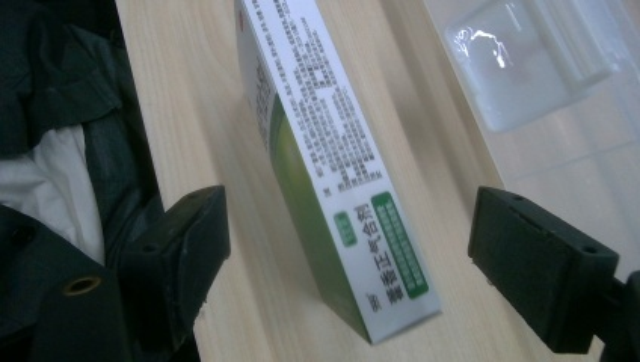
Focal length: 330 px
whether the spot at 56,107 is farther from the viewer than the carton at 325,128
Yes.
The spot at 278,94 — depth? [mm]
I'd say 117 millimeters.
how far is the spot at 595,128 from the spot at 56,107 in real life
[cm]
I'd say 42.9 centimeters.
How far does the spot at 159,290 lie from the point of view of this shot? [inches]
Depth: 2.5 inches.
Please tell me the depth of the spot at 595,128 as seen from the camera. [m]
0.258 meters, roughly.
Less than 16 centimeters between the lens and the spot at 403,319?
Yes.
